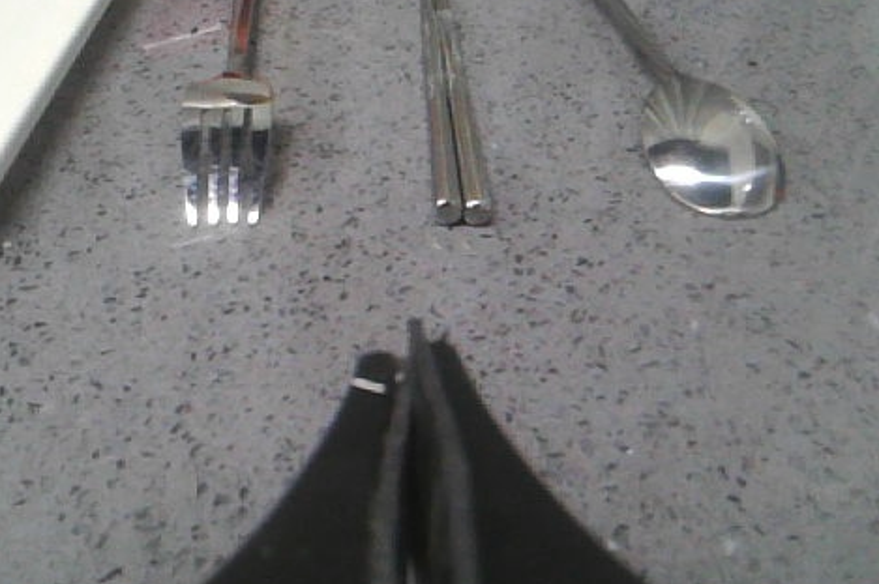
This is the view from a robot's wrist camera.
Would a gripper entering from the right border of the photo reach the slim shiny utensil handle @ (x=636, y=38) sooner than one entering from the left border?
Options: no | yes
yes
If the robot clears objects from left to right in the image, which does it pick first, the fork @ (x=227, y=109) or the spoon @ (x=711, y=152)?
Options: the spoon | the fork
the fork
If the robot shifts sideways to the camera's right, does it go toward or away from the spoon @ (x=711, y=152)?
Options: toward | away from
toward
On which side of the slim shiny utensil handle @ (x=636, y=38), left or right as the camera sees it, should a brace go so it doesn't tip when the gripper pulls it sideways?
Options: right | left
left
